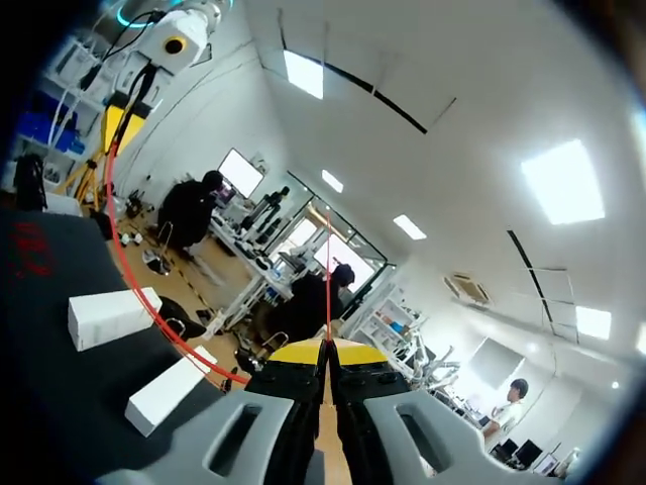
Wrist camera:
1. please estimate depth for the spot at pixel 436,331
around 15.2 feet
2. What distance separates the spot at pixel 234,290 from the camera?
around 9.2 feet
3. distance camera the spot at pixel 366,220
around 17.4 feet
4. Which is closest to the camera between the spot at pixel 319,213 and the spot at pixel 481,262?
the spot at pixel 481,262
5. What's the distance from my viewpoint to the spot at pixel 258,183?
around 7.6 feet
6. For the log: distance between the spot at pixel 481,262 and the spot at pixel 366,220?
around 10.6 feet
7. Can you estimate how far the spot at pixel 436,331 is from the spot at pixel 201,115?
around 21.2 feet
